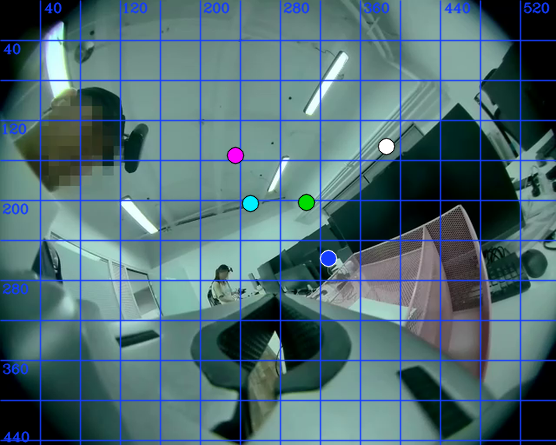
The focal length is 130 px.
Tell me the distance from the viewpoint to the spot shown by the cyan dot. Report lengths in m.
Approx. 4.01 meters
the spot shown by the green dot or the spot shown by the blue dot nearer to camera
The spot shown by the blue dot
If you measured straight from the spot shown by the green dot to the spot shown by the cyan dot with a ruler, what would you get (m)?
Approx. 1.73 meters
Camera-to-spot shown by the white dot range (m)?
Approx. 2.06 meters
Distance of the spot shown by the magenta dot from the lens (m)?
Approx. 2.43 meters
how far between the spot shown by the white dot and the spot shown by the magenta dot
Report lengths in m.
Approx. 3.17 meters
